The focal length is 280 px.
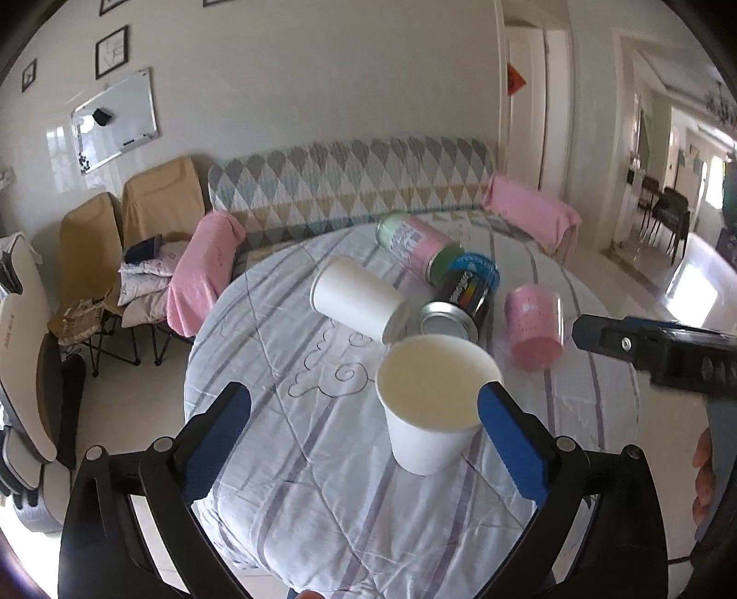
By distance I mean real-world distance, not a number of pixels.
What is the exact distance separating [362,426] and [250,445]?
95mm

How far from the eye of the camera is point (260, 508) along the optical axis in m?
0.159

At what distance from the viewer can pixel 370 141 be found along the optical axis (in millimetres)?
1308

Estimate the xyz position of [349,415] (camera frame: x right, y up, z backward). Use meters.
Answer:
(-0.011, -0.094, -0.225)

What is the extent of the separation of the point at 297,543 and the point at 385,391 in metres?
0.131

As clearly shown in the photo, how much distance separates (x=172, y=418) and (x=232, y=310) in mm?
1017

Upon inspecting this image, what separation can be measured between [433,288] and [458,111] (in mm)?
1633

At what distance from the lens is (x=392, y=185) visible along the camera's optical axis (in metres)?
1.343

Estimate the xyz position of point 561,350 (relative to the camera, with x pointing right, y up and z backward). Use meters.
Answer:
(0.186, -0.044, -0.215)

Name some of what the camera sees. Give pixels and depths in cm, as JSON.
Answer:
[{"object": "white paper cup", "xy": [430, 406], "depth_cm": 13.6}]

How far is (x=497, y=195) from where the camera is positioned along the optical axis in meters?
1.427

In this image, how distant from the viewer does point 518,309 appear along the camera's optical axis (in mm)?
249

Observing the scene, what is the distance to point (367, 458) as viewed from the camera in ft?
0.631

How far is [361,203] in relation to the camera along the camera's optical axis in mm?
1337

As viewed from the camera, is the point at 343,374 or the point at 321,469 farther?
the point at 343,374

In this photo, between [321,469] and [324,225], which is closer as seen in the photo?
[321,469]

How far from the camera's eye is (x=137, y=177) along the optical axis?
104.3 centimetres

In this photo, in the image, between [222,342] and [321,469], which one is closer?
[321,469]
